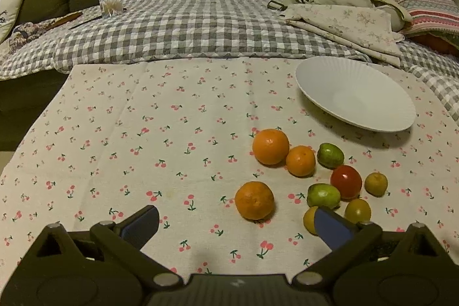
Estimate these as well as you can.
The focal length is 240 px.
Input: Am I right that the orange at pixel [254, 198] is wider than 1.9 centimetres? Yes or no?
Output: yes
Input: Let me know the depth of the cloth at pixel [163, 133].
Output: 31.6 centimetres
